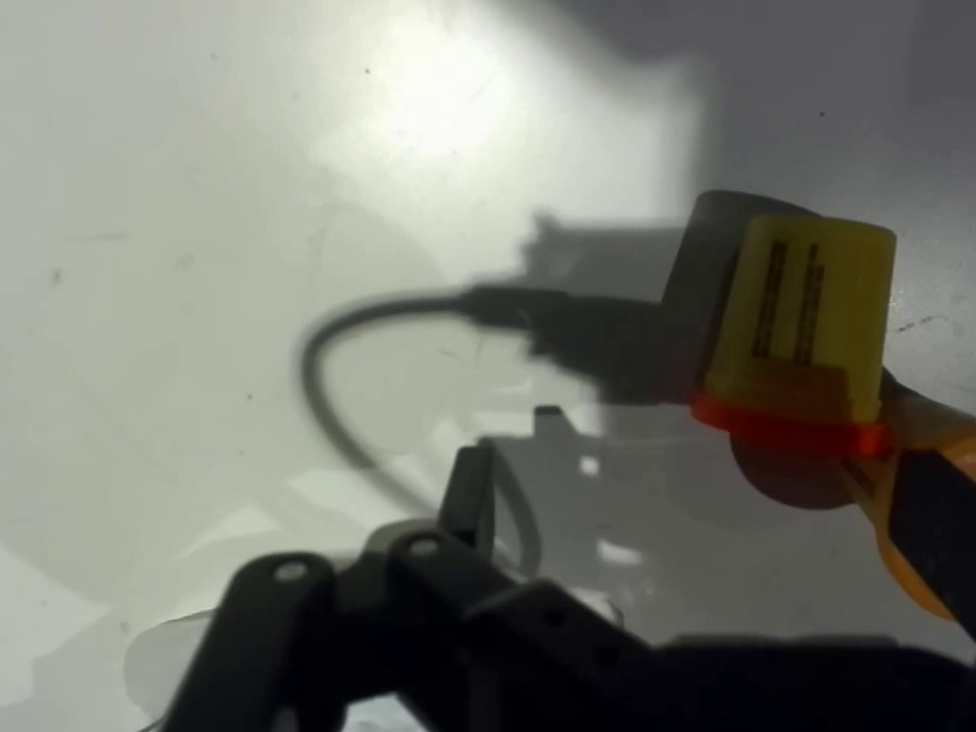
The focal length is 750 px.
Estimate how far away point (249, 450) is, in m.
0.24
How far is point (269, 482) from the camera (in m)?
0.24
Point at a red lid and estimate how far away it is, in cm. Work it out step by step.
Location: (820, 438)
Opposite edges: (691, 412), (889, 446)
Apparent span = √((889 - 691)² + (446 - 412)²) = 201 px
Real span ≈ 5.0 cm
Depth = focal length × real span / apparent span = 750 × 5.0 / 201 = 18.7 cm
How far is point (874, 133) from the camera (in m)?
0.21
